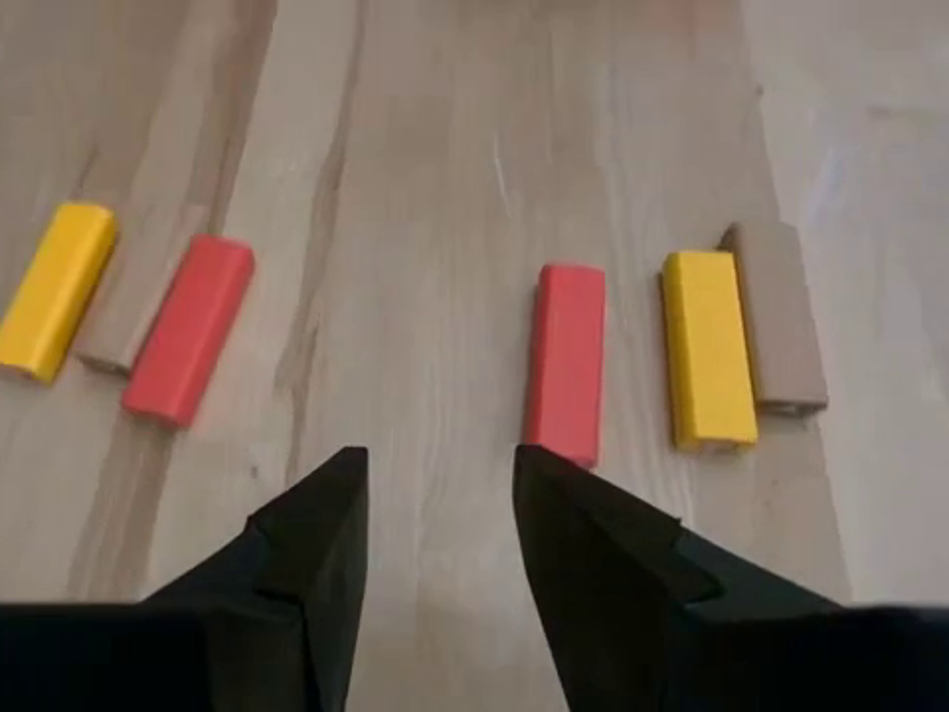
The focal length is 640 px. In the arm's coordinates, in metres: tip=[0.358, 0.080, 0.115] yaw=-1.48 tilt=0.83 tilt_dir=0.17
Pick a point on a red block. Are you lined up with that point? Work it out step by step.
Red block: pixel (178, 355)
Spot straight below the gripper: (450, 575)
Gap right in the picture ≈ -0.097 m
Gap up in the picture ≈ 0.076 m
Picture right, in the arm's axes = (cos(yaw), sin(yaw)) = (cos(-1.48), sin(-1.48)) = (0.091, -0.996)
Picture up, in the arm's axes = (-sin(yaw), cos(yaw)) = (0.996, 0.091)
Move = gap right * picture right + gap up * picture up = -0.097 * (0.091, -0.996) + 0.076 * (0.996, 0.091) = (0.067, 0.104) m
Target = tip + move = (0.358, 0.080) + (0.067, 0.104) = (0.425, 0.184) m
Length of the move = sqrt(0.067^2 + 0.104^2) = 0.124 m
Lined up (within 0.02 m)? 0.124 >= 0.02, so no
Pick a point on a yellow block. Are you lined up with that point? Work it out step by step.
Yellow block: pixel (48, 307)
Spot straight below the gripper: (450, 575)
Gap right in the picture ≈ -0.151 m
Gap up in the picture ≈ 0.097 m
Picture right, in the arm's axes = (cos(yaw), sin(yaw)) = (cos(-1.48), sin(-1.48)) = (0.091, -0.996)
Picture up, in the arm's axes = (-sin(yaw), cos(yaw)) = (0.996, 0.091)
Move = gap right * picture right + gap up * picture up = -0.151 * (0.091, -0.996) + 0.097 * (0.996, 0.091) = (0.083, 0.159) m
Target = tip + move = (0.358, 0.080) + (0.083, 0.159) = (0.441, 0.239) m
Length of the move = sqrt(0.083^2 + 0.159^2) = 0.179 m
Lined up (within 0.02 m)? 0.179 >= 0.02, so no
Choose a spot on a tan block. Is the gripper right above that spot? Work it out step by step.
Tan block: pixel (789, 384)
Spot straight below the gripper: (450, 575)
Gap right in the picture ≈ 0.120 m
Gap up in the picture ≈ 0.060 m
Picture right, in the arm's axes = (cos(yaw), sin(yaw)) = (cos(-1.48), sin(-1.48)) = (0.091, -0.996)
Picture up, in the arm's axes = (-sin(yaw), cos(yaw)) = (0.996, 0.091)
Move = gap right * picture right + gap up * picture up = 0.120 * (0.091, -0.996) + 0.060 * (0.996, 0.091) = (0.071, -0.114) m
Target = tip + move = (0.358, 0.080) + (0.071, -0.114) = (0.429, -0.034) m
Length of the move = sqrt(0.071^2 + (-0.114)^2) = 0.134 m
Lined up (within 0.02 m)? 0.134 >= 0.02, so no
